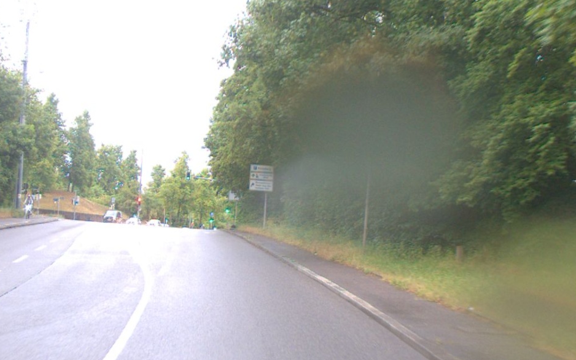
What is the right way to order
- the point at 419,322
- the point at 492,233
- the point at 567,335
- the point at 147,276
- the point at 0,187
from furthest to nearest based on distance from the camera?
the point at 0,187, the point at 492,233, the point at 147,276, the point at 419,322, the point at 567,335

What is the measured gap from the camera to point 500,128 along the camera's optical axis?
22.1 metres

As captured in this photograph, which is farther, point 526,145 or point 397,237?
point 397,237

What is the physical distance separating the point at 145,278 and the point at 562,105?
9.56 meters

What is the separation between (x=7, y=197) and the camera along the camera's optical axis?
78.2 m

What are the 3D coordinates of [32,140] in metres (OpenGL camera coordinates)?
(-20.20, 2.94, -78.08)

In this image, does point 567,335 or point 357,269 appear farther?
point 357,269

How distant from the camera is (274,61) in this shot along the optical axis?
28180mm

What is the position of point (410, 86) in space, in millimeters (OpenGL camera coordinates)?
(3167, 2289, -25766)

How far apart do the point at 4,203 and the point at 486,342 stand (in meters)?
71.0

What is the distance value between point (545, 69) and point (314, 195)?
76.3 feet

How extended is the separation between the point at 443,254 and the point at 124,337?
15.9 meters

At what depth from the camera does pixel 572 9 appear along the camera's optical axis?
9.82 meters

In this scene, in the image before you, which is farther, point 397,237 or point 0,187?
point 0,187

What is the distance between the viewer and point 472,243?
26.2 m

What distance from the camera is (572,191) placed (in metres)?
23.8

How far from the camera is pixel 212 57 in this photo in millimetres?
29876

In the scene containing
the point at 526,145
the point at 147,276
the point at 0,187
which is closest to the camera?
the point at 147,276

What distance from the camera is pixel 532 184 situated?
22.2 metres

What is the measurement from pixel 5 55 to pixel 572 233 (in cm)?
5466

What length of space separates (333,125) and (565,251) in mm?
8091

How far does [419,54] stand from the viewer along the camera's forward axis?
23.9 meters

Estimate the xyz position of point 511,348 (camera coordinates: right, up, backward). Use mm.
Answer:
(2340, -1681, -10379)
